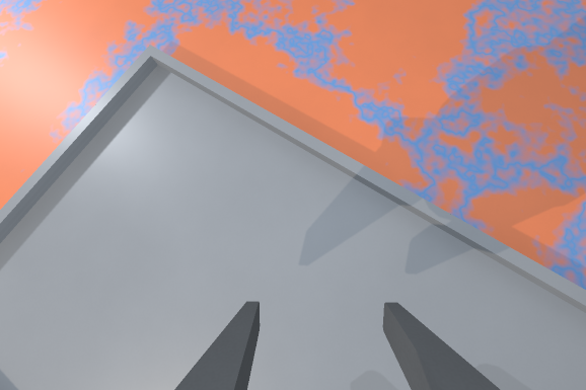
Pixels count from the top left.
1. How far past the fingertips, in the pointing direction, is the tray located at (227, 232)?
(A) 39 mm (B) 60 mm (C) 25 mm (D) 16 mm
(A)
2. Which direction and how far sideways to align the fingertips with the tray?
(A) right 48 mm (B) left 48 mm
(B)
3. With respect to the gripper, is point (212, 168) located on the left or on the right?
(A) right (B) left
(B)
